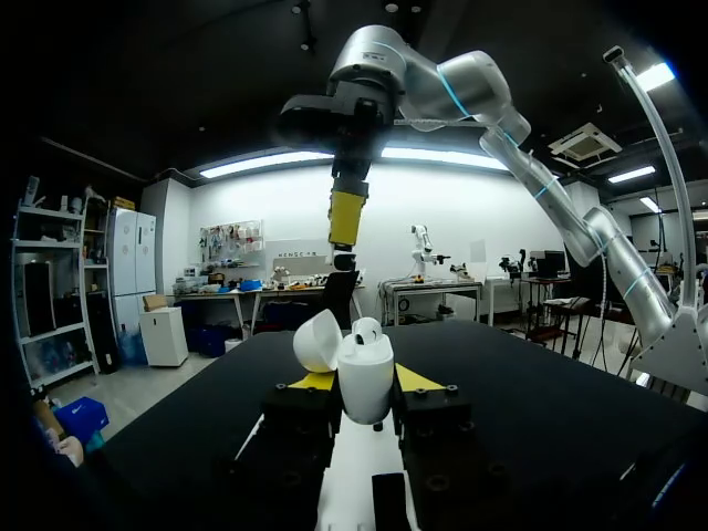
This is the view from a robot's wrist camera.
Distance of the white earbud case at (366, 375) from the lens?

86 millimeters.

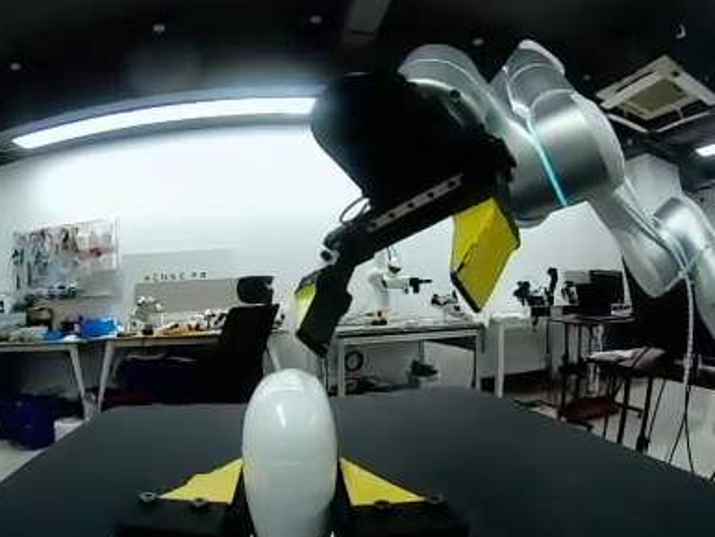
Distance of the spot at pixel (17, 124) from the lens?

2266 millimeters.

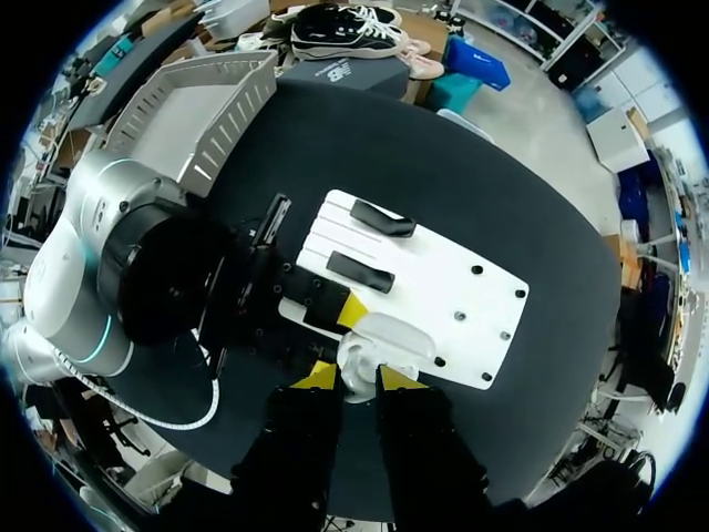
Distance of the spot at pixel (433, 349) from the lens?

120 millimeters.

